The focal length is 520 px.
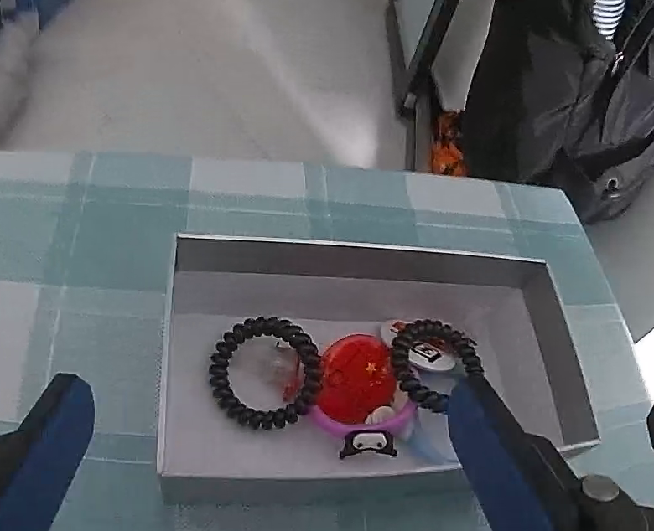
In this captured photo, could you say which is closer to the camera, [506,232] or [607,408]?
[607,408]

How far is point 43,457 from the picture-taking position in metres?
0.079

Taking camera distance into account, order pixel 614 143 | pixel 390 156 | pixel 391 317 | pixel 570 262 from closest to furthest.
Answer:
1. pixel 391 317
2. pixel 570 262
3. pixel 614 143
4. pixel 390 156

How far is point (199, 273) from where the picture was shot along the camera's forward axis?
8.39 inches

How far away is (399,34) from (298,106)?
0.449 metres

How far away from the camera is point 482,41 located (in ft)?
2.763

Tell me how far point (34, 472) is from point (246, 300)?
0.159 m

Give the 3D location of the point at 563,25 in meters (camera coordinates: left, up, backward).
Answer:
(-0.210, 0.204, -0.381)

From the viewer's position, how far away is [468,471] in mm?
101

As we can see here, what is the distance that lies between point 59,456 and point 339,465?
0.506 feet

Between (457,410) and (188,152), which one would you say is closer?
(457,410)

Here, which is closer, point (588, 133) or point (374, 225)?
point (374, 225)

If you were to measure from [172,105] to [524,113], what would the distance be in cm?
74.2

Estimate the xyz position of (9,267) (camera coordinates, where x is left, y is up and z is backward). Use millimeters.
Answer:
(163, -2, -231)

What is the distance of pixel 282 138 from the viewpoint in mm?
999

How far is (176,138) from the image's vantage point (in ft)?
3.046

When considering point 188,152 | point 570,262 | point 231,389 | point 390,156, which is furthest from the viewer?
point 390,156

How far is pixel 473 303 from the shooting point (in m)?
0.259

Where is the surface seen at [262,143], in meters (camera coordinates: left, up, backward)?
(0.122, 0.236, -0.978)

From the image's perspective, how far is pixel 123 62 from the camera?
3.398 feet

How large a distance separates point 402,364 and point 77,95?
3.192 ft

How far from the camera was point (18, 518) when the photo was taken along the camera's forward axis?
0.215 feet

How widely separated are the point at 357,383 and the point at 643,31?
0.405m
